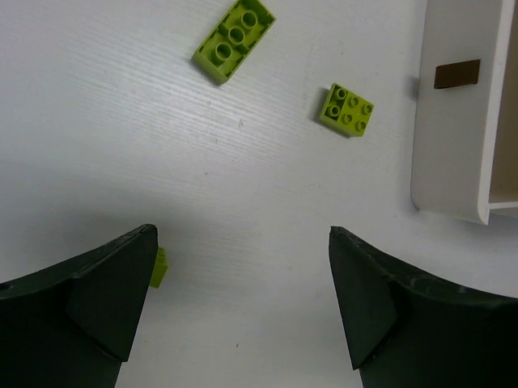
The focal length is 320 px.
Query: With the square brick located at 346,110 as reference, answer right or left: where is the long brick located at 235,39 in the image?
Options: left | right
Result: left
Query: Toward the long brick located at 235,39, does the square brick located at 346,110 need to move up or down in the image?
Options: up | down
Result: up
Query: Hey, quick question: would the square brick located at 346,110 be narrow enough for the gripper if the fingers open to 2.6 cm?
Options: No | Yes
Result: No
